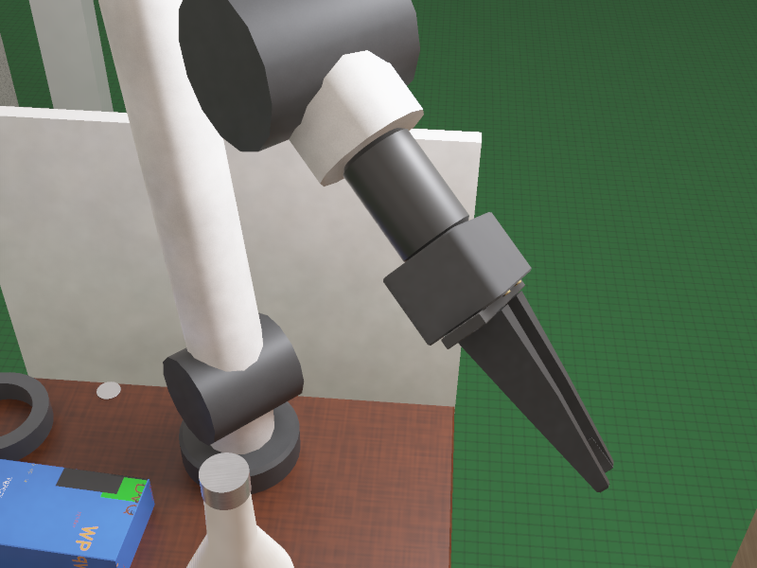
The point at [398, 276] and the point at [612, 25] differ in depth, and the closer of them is the point at [398, 276].
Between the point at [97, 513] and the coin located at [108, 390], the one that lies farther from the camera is the coin located at [108, 390].
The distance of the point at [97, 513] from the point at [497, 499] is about 45.8 in.
